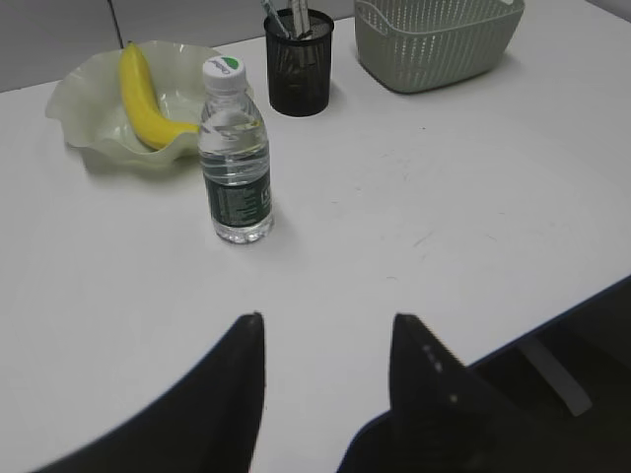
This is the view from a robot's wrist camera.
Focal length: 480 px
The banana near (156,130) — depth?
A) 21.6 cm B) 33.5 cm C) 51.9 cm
C
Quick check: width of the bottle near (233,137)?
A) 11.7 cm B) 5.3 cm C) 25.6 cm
B
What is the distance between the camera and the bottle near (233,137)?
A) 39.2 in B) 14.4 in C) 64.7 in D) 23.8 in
B
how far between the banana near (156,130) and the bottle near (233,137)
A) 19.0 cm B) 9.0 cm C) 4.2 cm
A
